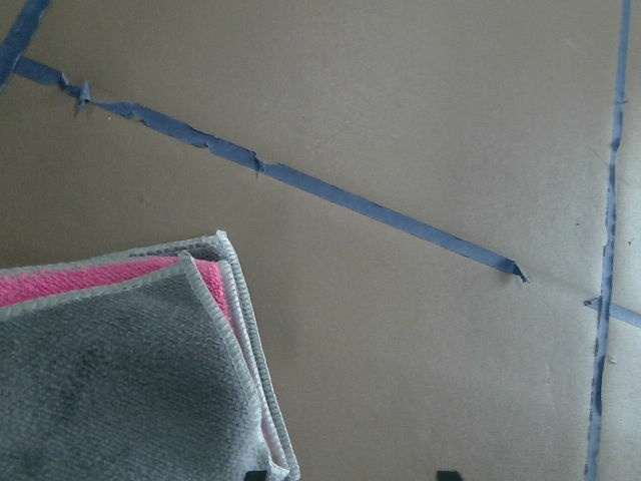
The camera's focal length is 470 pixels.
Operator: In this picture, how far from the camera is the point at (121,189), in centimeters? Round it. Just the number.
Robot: 23
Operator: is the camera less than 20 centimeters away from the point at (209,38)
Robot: No
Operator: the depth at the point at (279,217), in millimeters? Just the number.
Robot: 259
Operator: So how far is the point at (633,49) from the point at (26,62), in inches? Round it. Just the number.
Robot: 19
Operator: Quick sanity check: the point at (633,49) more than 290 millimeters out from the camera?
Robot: Yes
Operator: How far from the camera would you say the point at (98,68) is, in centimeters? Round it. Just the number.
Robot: 24
